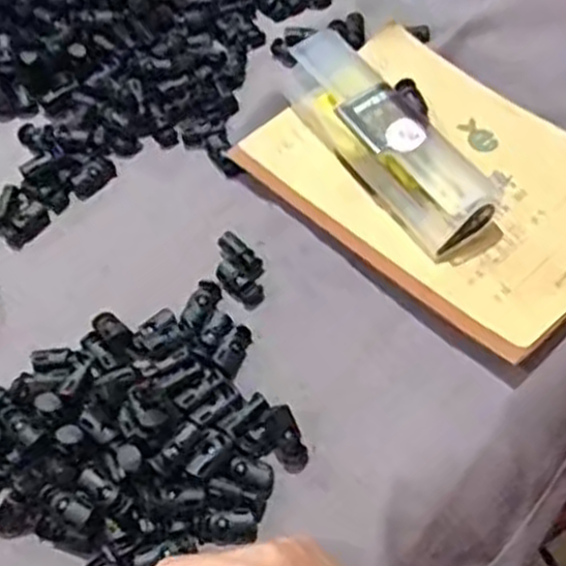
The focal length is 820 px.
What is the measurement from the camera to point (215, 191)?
19.17 inches

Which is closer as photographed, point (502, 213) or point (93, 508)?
point (93, 508)

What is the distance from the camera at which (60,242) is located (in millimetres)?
476

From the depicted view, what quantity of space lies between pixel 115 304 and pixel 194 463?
0.111 metres

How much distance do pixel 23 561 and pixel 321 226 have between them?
0.227 metres

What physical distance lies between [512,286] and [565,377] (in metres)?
0.054

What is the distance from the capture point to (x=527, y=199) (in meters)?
0.455

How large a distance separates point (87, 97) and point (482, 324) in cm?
28.0

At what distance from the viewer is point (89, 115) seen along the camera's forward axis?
0.511 meters

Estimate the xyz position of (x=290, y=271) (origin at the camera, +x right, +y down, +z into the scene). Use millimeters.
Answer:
(4, -6, 452)

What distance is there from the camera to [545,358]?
1.336 feet

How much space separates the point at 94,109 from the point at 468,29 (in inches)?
9.45

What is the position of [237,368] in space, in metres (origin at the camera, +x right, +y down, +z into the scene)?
(-0.023, 0.043, 0.415)

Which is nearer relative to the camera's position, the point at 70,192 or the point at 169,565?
the point at 169,565

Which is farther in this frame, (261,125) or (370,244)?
(261,125)

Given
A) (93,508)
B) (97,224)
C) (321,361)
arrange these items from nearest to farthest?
1. (93,508)
2. (321,361)
3. (97,224)

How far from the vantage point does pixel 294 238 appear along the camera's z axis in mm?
465

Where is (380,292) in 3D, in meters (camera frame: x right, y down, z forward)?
(0.052, 0.005, 0.441)

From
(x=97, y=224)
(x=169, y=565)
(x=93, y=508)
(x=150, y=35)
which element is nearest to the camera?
(x=169, y=565)

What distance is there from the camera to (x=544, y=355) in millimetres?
406

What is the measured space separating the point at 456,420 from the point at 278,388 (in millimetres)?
90

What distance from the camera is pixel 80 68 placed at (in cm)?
53.0

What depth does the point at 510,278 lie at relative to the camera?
1.396ft
